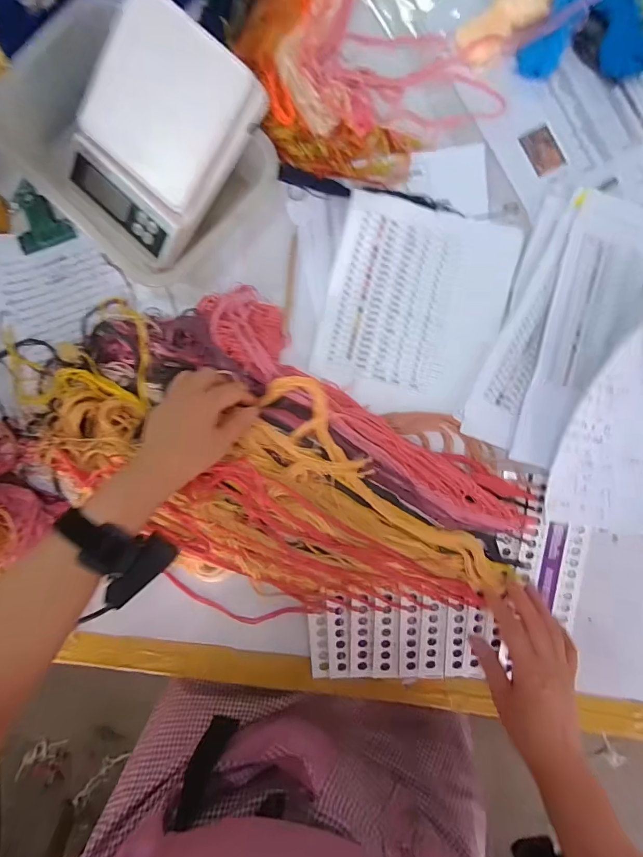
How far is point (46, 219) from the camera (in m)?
0.482
